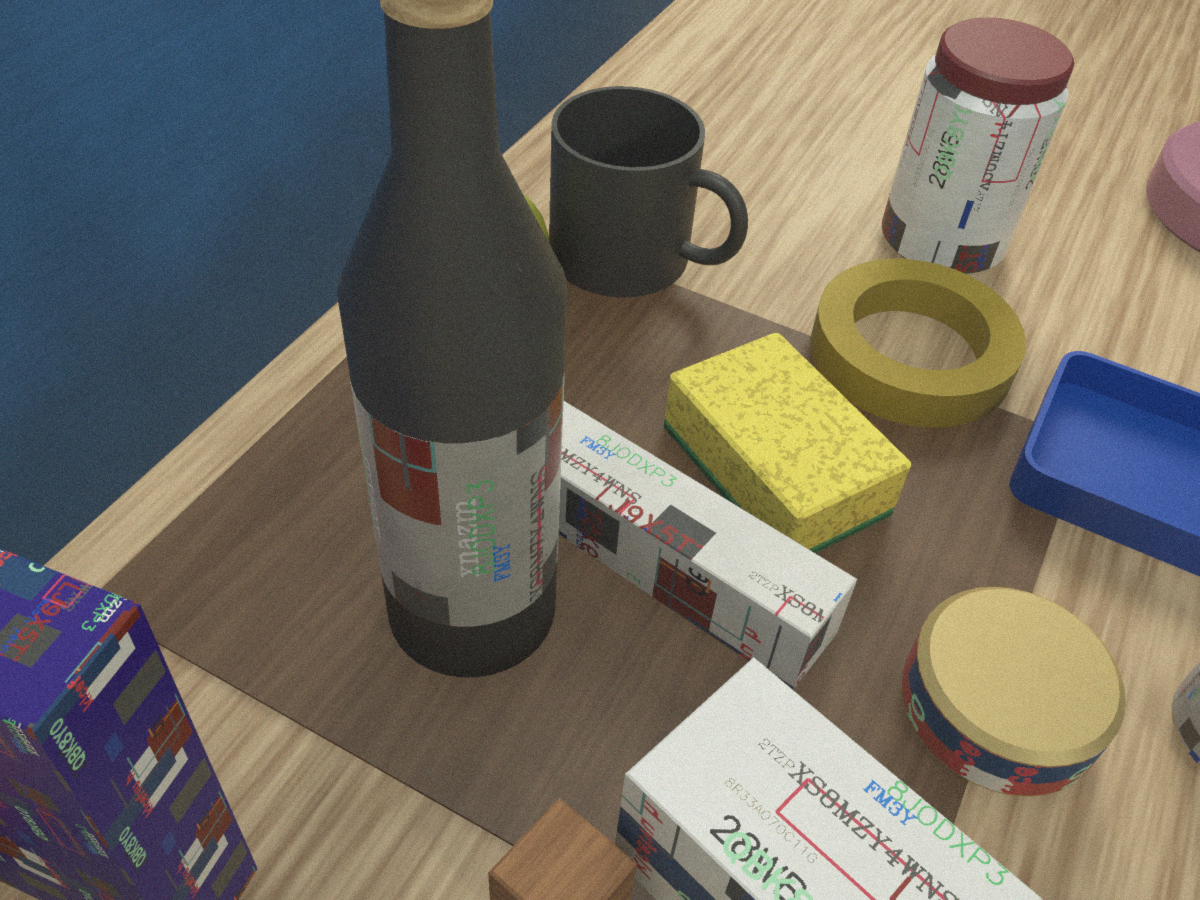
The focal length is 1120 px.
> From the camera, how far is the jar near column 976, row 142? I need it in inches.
24.4
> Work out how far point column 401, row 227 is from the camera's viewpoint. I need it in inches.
13.0
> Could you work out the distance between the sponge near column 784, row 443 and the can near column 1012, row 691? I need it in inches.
6.0
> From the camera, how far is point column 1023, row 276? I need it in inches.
27.4
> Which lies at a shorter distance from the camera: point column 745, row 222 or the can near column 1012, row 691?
can near column 1012, row 691
